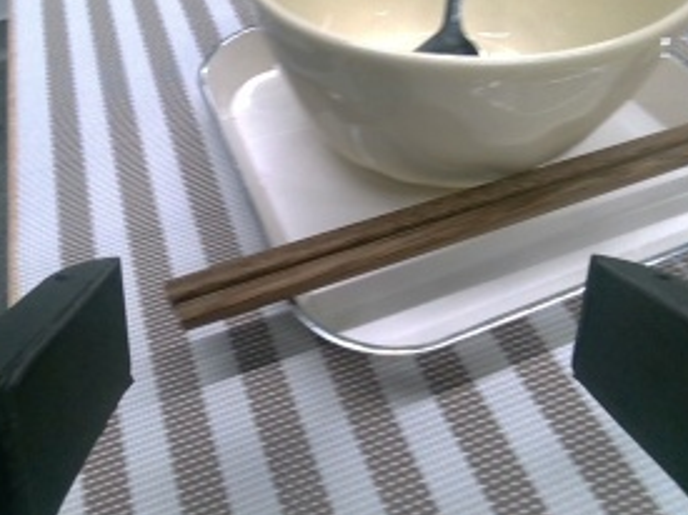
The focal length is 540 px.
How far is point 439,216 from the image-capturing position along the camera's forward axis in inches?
5.82

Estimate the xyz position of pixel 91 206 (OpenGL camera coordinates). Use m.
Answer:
(-0.088, 0.018, -0.180)

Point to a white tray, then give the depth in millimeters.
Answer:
[561, 263], 163 millimeters

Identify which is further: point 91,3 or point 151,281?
point 91,3

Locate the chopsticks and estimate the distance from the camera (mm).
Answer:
[501,198], 152 mm

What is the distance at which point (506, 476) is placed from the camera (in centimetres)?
13.0

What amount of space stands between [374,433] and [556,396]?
0.05m

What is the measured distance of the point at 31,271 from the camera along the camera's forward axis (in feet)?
0.54

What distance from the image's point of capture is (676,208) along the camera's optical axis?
17.3 cm

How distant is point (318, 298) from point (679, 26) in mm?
104

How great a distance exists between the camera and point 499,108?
0.12m

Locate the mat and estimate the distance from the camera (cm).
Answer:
(326, 451), 13.3 cm

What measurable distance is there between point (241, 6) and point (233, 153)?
0.390ft

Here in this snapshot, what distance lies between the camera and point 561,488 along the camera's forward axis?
0.13 m

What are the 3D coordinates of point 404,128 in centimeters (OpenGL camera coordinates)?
(1.4, 3.2, -13.4)

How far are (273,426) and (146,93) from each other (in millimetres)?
150

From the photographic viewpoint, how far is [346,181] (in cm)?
18.1

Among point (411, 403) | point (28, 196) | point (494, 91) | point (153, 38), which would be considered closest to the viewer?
point (494, 91)

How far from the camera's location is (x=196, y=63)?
0.23 meters

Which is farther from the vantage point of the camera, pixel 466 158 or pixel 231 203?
pixel 231 203
